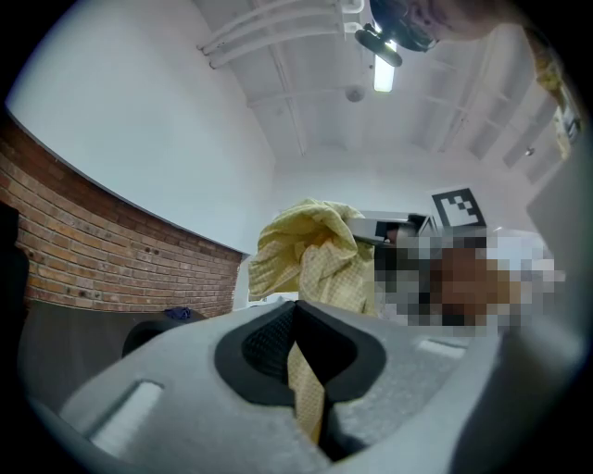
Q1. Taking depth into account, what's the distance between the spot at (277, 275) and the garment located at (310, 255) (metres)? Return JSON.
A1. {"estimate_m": 0.06}

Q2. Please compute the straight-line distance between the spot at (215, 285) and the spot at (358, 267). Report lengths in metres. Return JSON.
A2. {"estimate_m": 1.59}

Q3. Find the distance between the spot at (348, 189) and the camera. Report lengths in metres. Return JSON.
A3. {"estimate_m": 1.81}

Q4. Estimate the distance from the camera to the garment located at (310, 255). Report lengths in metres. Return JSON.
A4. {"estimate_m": 0.18}

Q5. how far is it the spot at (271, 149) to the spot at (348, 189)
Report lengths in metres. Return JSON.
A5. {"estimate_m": 1.36}

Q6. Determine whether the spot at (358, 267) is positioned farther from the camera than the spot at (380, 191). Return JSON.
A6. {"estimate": false}

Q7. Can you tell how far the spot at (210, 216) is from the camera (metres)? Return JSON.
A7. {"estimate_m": 1.11}

